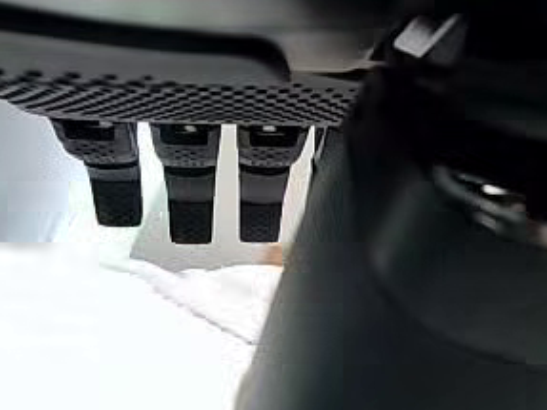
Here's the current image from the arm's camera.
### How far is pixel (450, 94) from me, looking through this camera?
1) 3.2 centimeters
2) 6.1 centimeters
2) 6.1 centimeters

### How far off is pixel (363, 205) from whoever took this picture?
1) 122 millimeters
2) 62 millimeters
2) 62 millimeters

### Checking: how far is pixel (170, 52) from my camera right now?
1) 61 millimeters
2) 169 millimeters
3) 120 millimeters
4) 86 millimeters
1) 61 millimeters

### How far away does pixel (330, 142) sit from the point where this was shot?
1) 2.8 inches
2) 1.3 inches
1) 2.8 inches

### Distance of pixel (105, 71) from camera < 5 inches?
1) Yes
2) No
1) Yes

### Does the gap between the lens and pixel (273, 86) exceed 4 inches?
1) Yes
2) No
2) No

